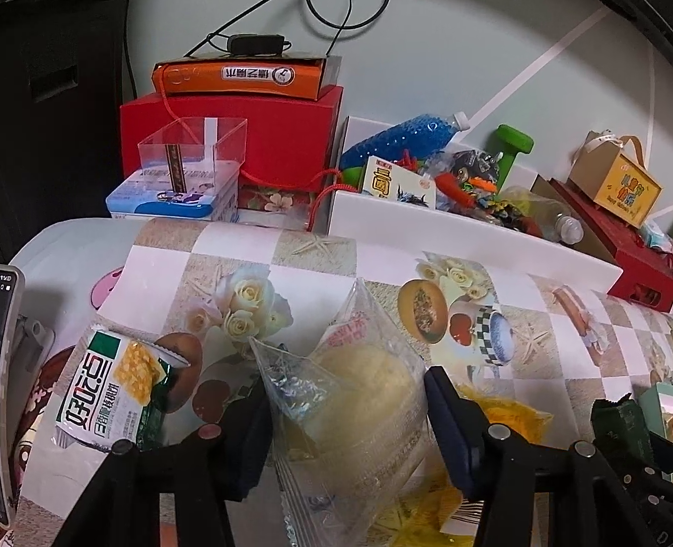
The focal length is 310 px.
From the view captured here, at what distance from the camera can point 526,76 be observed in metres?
0.41

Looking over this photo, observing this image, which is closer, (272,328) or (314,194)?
(272,328)

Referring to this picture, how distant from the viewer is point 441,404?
0.09 metres

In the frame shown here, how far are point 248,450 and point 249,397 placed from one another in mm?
23

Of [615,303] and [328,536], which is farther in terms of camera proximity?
[615,303]

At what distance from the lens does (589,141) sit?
444 millimetres

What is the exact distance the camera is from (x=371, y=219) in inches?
11.12

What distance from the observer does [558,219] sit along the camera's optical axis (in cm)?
37.5

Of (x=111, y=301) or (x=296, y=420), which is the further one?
(x=111, y=301)

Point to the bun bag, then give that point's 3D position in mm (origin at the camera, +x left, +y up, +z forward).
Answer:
[353, 411], at (-5, -43, 90)

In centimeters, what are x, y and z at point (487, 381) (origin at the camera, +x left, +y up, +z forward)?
(-10.5, -7.5, 18.9)

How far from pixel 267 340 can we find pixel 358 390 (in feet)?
0.34

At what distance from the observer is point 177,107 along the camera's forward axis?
321 millimetres

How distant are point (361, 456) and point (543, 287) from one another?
27.4 centimetres

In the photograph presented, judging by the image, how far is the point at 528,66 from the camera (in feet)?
1.29

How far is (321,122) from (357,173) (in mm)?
96

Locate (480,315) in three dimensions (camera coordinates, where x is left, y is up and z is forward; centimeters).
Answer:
(-11.3, -3.2, 22.3)

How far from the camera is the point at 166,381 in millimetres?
140
